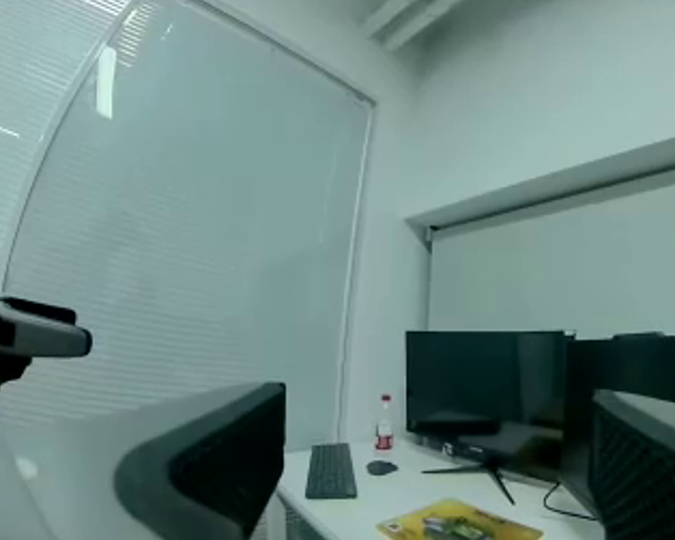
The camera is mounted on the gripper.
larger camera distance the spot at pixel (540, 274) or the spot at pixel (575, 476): The spot at pixel (540, 274)
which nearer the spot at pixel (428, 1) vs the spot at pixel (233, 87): The spot at pixel (233, 87)
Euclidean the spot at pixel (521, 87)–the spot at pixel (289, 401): 156.6 cm
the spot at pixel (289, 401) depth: 120.9 cm
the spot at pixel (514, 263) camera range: 114.2 cm
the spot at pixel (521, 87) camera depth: 108.1 cm
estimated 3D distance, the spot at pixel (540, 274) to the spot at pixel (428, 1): 157.5 cm
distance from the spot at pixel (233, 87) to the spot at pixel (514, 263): 131.3 cm
